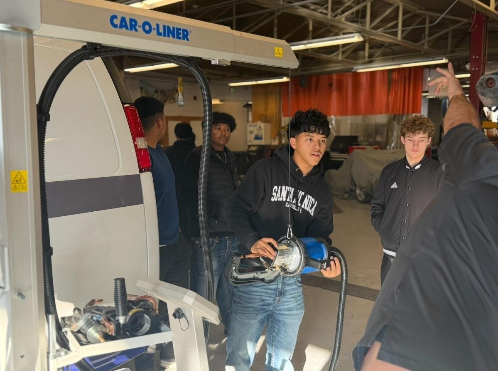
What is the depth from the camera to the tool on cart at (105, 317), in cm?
153.2
